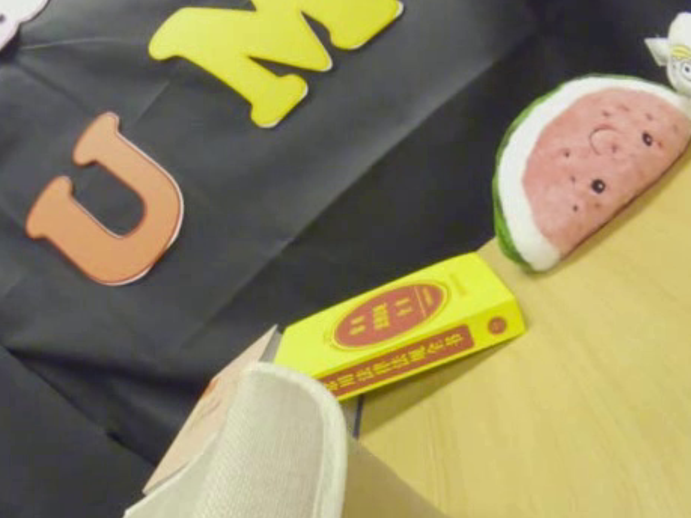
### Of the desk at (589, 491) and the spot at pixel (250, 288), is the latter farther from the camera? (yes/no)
Yes

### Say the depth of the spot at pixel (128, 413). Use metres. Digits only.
0.888

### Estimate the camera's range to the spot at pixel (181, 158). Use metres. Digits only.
0.801

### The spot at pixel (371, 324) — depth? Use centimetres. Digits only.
50.7

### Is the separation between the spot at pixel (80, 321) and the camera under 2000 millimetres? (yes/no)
Yes

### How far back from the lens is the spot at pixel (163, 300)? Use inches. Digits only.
33.8

